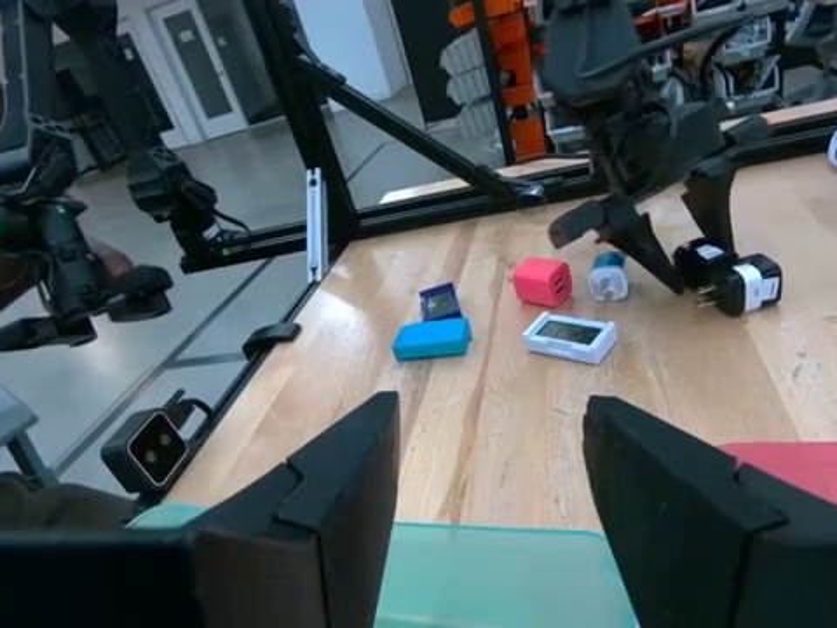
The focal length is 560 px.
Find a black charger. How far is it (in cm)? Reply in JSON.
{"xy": [743, 288], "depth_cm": 39.0}
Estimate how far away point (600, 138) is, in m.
0.42
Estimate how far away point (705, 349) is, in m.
0.39
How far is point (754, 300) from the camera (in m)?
0.39
